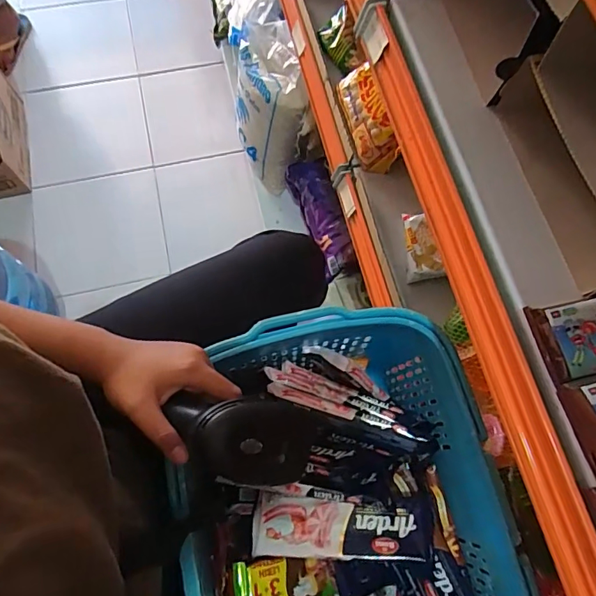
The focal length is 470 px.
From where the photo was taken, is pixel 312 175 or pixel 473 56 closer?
pixel 473 56

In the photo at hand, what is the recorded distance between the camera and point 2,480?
0.211 m

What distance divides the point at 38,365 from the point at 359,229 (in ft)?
1.562

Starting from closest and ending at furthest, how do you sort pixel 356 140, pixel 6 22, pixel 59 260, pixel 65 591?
pixel 65 591
pixel 356 140
pixel 6 22
pixel 59 260

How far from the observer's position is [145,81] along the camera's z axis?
4.439 feet

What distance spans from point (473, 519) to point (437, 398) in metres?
0.118

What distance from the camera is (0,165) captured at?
3.506 ft

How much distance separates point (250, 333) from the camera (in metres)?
0.454

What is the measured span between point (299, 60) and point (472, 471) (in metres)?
0.661

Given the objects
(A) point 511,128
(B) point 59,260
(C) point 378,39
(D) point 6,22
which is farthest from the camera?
(B) point 59,260

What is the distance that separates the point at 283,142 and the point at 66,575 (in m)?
0.855

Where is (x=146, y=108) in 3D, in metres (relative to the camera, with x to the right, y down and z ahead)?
(-0.455, -0.569, 1.404)

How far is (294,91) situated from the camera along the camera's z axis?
0.808 m

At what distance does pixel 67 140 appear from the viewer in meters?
1.432

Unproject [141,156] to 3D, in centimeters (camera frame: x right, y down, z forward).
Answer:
(-49.9, -45.1, 149.3)

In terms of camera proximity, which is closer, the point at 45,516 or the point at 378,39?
the point at 45,516

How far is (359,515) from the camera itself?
0.469 meters

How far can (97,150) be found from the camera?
4.827ft

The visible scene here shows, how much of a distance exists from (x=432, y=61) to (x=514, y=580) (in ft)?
1.597

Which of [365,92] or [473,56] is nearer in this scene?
[473,56]

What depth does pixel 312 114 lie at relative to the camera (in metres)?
0.851

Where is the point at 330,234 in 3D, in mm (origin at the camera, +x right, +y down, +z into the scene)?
(64, -125, 910)

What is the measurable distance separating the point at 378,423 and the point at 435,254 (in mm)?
226
